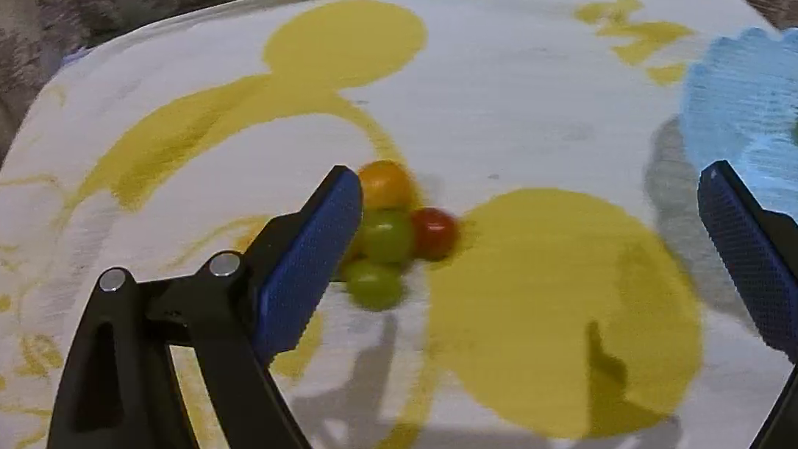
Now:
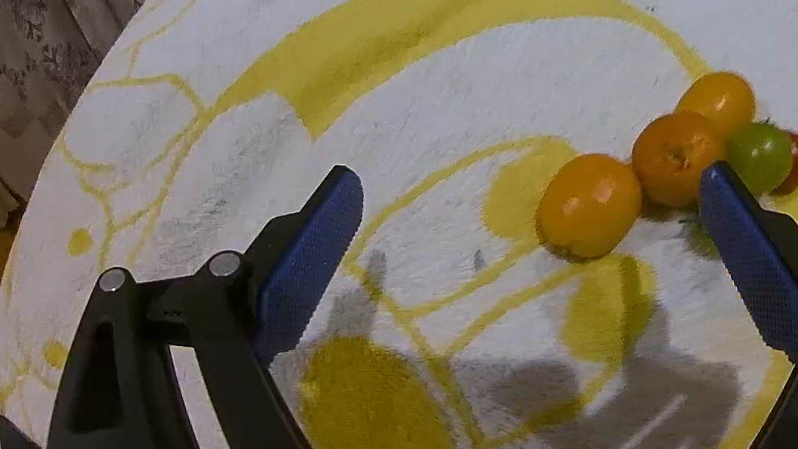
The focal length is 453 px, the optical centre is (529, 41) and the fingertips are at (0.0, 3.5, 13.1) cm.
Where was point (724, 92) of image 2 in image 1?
[379, 177]
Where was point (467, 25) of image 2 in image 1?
[226, 127]
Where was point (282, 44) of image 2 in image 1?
[113, 148]
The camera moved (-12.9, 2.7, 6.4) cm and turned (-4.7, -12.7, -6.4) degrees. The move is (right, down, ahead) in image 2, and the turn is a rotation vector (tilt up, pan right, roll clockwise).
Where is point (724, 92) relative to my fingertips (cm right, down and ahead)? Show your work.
In image 1: (379, 177)
Lens distortion: too large to triangulate
Estimated depth ≈ 19.0 cm
Right of the camera ≈ 8.8 cm
Down from the camera ≈ 2.3 cm
Offset = (right, down, depth) - fingertips = (8.8, 2.3, 19.0) - (0.0, 3.5, 13.1) = (8.8, -1.2, 5.9) cm
Between the fingers? no
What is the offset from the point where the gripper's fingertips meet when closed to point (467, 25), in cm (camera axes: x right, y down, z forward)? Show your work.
In image 1: (226, 127)
Lens distortion: too large to triangulate
Estimated depth ≈ 26.8 cm
Right of the camera = (x - centre x) × depth / focal length = (467 - 529) × 26.8 / 453 = -3.7 cm
Down from the camera = (y - centre y) × depth / focal length = (25 - 41) × 26.8 / 453 = -0.9 cm
Offset = (right, down, depth) - fingertips = (-3.7, -0.9, 26.8) - (0.0, 3.5, 13.1) = (-3.7, -4.4, 13.7) cm
Between the fingers? no
